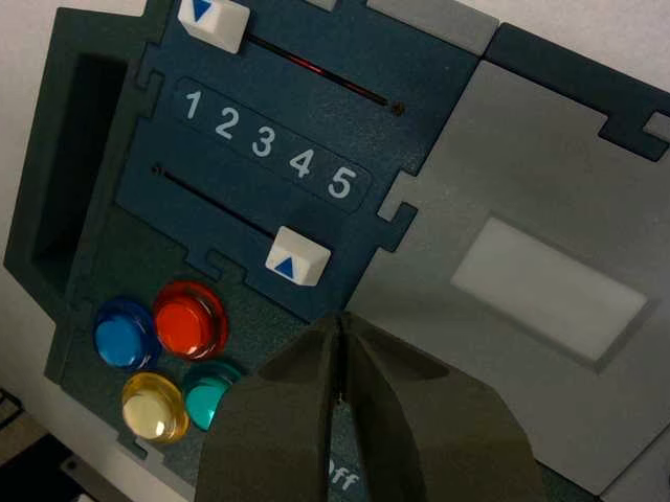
camera range to the point at column 31, row 80 ... 274 mm
the bottom slider located at column 297, row 257 depth (from camera) ... 139 mm
the point at column 371, row 350 camera depth ... 105 mm
est. distance the top slider located at column 211, row 22 to the bottom slider located at column 297, row 257 ... 74 mm
